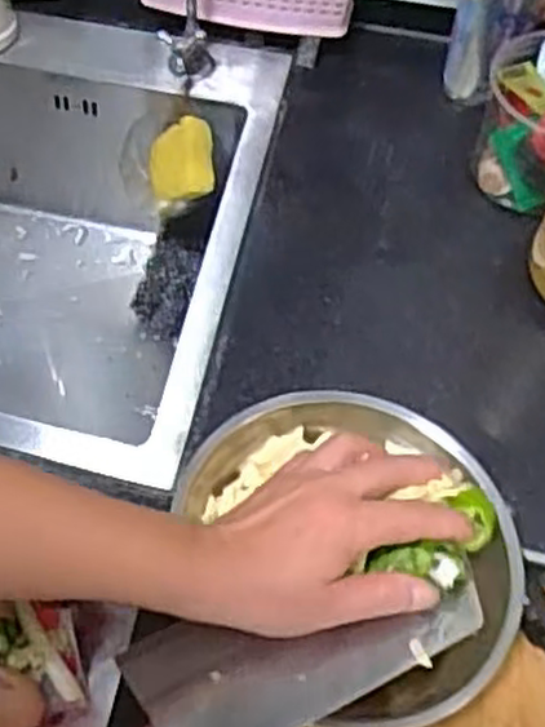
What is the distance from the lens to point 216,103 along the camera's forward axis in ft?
2.580

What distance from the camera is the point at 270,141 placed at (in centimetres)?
77.6

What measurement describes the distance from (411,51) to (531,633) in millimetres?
511

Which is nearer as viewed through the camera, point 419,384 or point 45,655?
point 45,655

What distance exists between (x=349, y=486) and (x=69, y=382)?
0.478 metres

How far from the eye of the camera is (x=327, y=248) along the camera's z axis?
0.742 metres

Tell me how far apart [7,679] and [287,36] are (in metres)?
0.564

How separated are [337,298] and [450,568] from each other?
27.0 cm

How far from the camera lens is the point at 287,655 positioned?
1.527 ft

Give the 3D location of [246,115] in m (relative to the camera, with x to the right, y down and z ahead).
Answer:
(-0.024, -0.213, 0.784)

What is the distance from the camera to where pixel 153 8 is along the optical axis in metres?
0.800

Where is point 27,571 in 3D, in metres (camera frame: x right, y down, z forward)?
(-0.115, 0.097, 0.427)

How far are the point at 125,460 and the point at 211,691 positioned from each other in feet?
0.669

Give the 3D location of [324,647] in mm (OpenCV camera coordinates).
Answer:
(22, 136, 468)

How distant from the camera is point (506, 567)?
0.542 meters

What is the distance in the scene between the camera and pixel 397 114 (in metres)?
0.843

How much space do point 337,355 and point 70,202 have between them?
39.4 centimetres

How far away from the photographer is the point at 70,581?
1.430 ft

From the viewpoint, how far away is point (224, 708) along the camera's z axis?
1.452 ft
